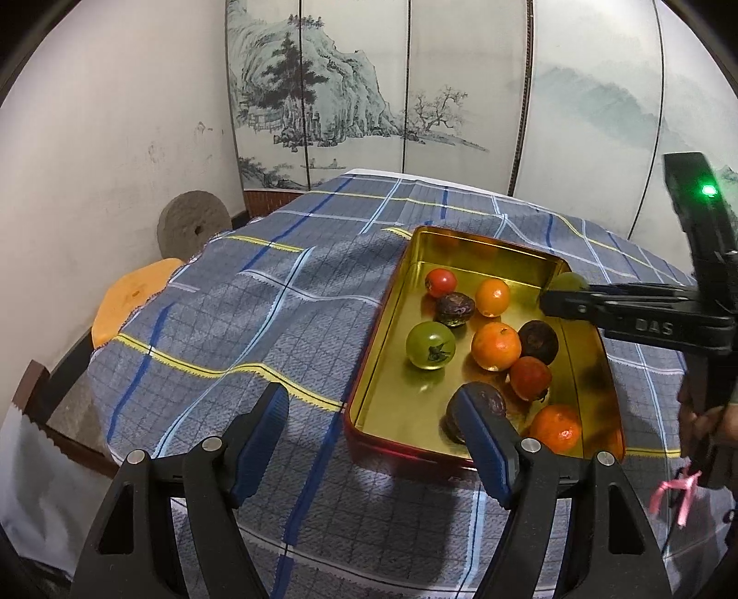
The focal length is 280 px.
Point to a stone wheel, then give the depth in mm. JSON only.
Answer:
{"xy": [193, 224], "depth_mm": 1249}

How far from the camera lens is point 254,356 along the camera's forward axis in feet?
0.660

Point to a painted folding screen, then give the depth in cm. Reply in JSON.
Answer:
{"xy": [369, 92], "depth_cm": 92.7}

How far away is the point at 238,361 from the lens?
20.9cm

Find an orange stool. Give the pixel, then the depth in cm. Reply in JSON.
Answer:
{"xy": [129, 300], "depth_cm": 52.1}

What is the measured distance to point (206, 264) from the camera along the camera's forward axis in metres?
0.328

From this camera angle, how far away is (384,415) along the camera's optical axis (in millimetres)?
187

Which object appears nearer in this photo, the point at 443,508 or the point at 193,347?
the point at 443,508

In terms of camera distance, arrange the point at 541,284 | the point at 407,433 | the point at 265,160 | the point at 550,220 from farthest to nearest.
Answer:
the point at 265,160, the point at 550,220, the point at 541,284, the point at 407,433

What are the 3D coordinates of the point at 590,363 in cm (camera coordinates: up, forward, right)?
(-4.2, 17.5, 17.8)

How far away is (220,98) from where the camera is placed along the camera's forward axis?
3.615ft

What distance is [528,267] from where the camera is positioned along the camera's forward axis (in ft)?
0.918

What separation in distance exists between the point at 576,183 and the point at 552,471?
1.001m

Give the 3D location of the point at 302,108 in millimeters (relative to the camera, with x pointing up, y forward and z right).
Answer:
(961, 1057, -317)

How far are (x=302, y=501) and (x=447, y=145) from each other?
3.639 ft

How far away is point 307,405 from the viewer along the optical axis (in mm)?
188

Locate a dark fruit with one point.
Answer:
[488, 401]

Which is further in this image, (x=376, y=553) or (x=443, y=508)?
(x=443, y=508)

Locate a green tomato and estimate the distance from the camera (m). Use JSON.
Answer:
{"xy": [430, 344], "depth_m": 0.195}

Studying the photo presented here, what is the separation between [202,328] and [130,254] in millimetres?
1334

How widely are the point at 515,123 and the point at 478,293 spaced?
0.801 meters

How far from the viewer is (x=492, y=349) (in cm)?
19.6

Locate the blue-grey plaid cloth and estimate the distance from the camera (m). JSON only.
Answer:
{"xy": [258, 314], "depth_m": 0.255}
